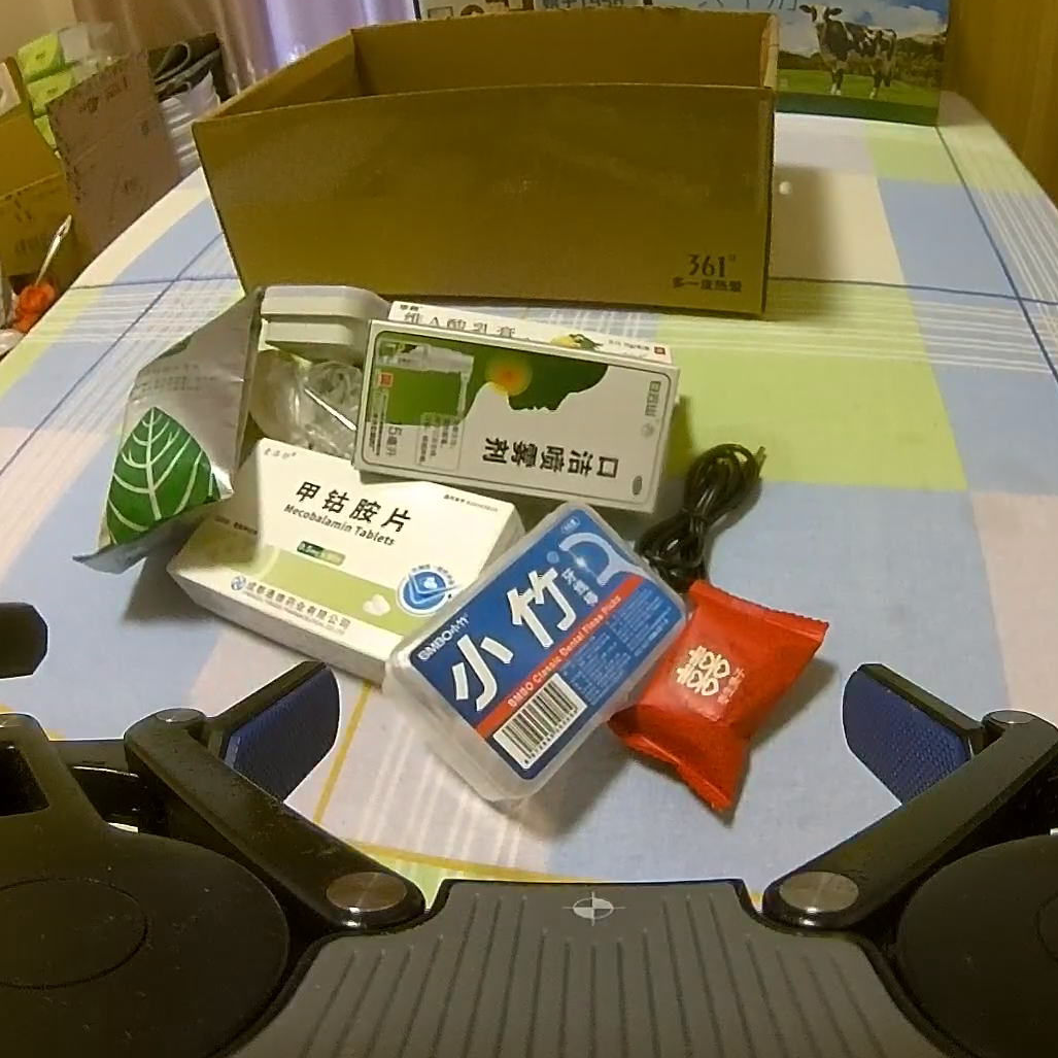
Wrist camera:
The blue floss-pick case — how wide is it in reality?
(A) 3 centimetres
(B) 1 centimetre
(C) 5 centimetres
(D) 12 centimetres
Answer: C
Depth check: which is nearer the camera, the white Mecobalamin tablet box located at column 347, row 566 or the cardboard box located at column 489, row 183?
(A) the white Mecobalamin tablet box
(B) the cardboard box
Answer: A
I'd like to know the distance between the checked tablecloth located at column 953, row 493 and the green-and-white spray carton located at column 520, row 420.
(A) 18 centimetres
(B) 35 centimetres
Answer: A
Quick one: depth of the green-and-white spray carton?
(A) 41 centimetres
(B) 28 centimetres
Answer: B
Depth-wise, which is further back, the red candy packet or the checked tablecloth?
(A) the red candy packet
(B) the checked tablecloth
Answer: B
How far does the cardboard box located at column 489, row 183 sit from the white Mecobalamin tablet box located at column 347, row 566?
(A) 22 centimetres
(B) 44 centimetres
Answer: A
